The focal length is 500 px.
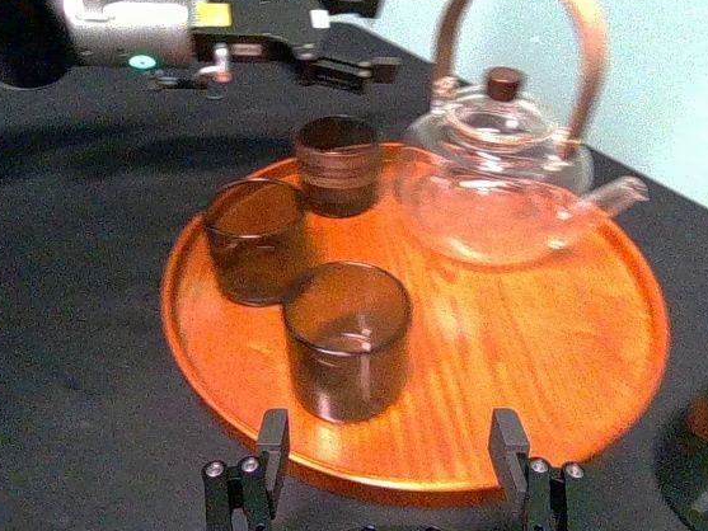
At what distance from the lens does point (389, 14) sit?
793mm

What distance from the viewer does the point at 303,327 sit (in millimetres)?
289

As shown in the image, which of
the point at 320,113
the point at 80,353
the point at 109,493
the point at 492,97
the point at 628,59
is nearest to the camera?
the point at 109,493

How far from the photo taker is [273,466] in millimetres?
156

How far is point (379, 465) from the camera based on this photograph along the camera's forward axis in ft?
0.813

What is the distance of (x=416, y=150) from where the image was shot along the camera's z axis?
36.4 centimetres

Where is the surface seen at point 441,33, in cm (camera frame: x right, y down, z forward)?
(6.3, -16.6, 35.7)

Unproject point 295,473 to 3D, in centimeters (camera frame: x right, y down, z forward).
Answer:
(-2.8, 10.0, 24.0)

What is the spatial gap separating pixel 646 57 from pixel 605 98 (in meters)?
0.056

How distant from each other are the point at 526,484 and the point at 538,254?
0.739ft

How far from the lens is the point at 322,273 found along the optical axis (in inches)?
10.82

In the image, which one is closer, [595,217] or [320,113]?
[595,217]

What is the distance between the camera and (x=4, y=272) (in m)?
0.367

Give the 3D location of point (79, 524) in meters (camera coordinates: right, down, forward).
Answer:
(-0.126, 0.119, 0.230)

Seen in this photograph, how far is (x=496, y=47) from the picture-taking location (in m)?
0.615

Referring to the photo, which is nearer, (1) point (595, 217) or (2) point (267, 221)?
(1) point (595, 217)

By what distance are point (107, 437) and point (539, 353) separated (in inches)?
9.79

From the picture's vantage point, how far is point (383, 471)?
24.5 centimetres

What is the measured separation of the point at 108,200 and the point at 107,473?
0.264 meters

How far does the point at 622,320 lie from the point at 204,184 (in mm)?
358

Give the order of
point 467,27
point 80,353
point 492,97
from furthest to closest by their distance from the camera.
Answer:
point 467,27, point 492,97, point 80,353

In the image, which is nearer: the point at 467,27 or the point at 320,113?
the point at 320,113

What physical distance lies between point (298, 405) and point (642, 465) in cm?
18.3
